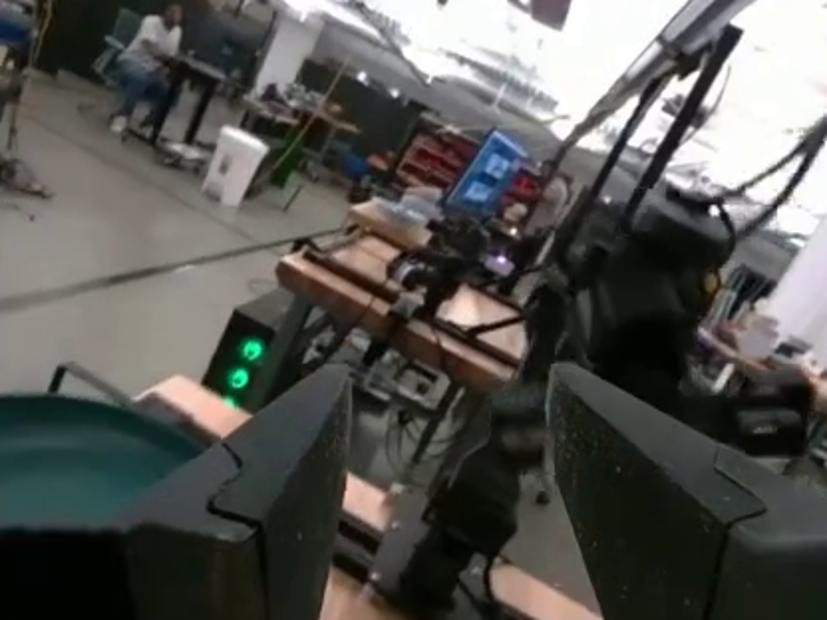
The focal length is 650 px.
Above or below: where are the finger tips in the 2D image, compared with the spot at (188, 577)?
Above.
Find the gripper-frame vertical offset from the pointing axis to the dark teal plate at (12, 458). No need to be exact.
Down 17 centimetres.
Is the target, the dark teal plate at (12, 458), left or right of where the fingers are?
Left.
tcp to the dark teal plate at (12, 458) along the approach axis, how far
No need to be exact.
21 centimetres.
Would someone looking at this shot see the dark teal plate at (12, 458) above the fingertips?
No.
